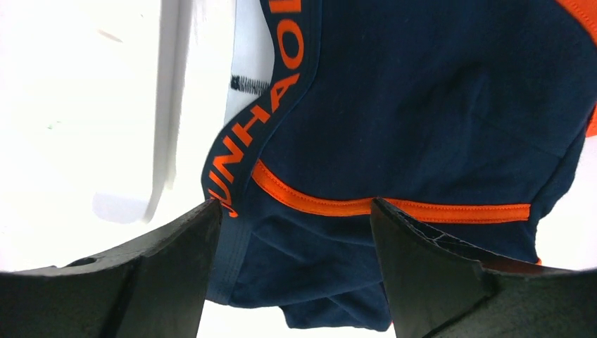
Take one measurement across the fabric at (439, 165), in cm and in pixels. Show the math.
Actual span ≈ 17.5 cm
Opposite edges: (205, 165), (576, 165)
Apparent span = 576 - 205 = 371 px
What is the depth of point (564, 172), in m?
0.142
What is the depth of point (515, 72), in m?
0.127
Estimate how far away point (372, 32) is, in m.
0.114
